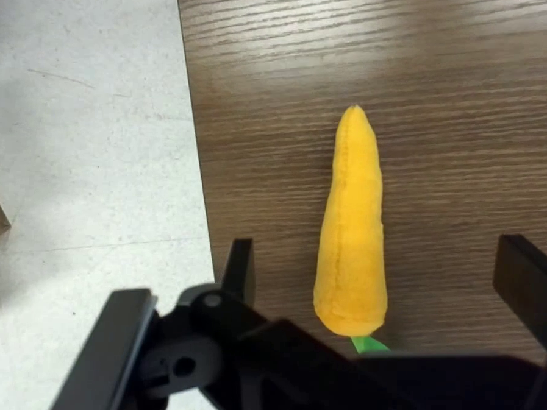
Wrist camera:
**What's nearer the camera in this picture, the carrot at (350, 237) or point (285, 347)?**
Point (285, 347)

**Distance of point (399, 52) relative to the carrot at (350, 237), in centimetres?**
10.3 cm

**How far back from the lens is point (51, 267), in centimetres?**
109.0 cm

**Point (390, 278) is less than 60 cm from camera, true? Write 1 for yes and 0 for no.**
1

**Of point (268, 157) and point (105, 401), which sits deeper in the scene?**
Point (268, 157)

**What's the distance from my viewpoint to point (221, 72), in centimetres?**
24.7 cm

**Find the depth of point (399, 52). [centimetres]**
22.8 cm

